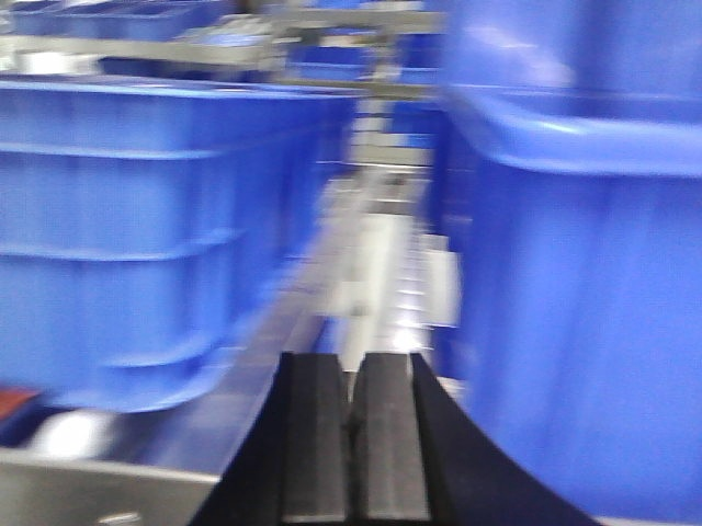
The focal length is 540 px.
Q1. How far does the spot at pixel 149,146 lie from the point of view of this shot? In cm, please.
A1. 24.4 cm.

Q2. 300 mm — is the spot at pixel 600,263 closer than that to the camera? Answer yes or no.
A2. Yes

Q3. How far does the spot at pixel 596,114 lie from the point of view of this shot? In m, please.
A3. The depth is 0.629 m.

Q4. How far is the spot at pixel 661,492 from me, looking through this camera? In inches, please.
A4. That's 9.6 in.

